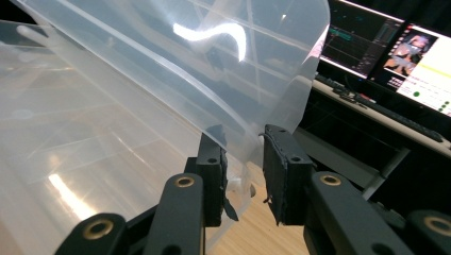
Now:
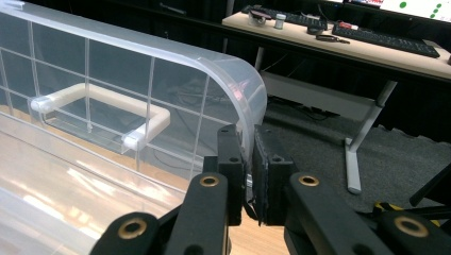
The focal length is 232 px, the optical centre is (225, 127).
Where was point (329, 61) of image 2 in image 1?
[348, 114]
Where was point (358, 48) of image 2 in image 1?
[375, 114]
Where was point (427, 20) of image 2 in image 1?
[435, 112]
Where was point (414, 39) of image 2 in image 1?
[423, 125]
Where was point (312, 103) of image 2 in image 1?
[320, 157]
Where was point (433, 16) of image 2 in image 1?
[441, 110]
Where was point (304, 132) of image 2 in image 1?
hidden
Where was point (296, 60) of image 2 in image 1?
[314, 117]
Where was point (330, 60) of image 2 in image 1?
[349, 113]
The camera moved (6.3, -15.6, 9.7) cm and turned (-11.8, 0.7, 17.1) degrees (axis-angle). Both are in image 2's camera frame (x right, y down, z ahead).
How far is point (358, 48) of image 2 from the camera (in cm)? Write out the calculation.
Same point in image 1: (375, 114)
Lens distortion: small
With the camera's turn undone = (375, 114) rotated by (11.8, -0.7, -17.1) degrees = (361, 20)
Parallax in y = 20 - 48 = -28 px
Pixels from centre = 20 - 127 = -107 px
Depth = (focal length · move down - pixels from centre · move ahead) / parallax = (232 · (-15.6) - (-107) · 9.7) / (-28) = (-3619.2 - (-1037.9)) / (-28) = -2581.3 / (-28) = 92.2 cm
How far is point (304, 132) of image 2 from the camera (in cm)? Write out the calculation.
Same point in image 1: hidden, so can't triangulate
Estimated depth ≈ 170.4 cm
